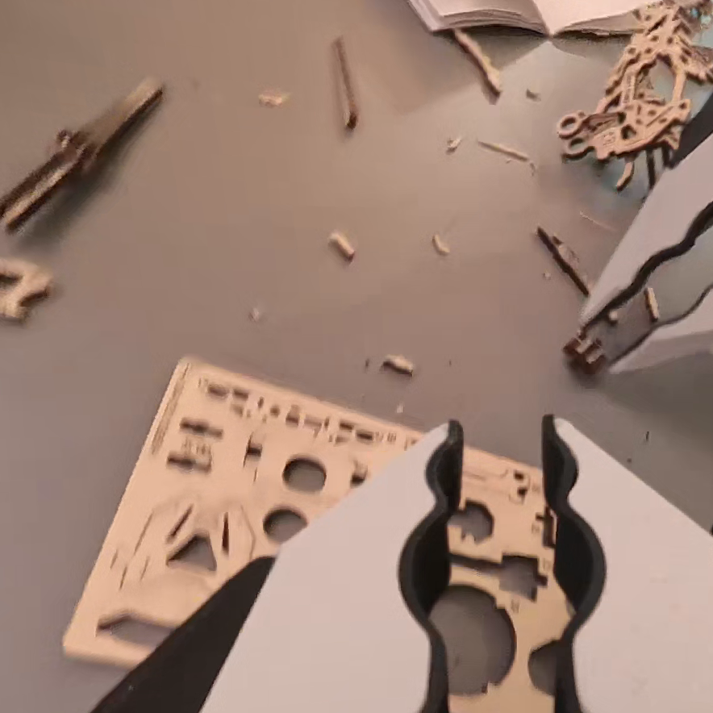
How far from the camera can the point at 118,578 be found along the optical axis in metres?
0.18

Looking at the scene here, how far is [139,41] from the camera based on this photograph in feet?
0.98

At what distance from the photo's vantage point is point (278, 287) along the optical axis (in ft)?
0.82

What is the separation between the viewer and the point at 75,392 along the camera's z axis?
0.685 feet

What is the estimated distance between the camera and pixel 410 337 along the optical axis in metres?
0.25

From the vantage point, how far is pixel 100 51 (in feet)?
0.95

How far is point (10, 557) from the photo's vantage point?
0.584 ft

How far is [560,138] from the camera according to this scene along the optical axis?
0.34m
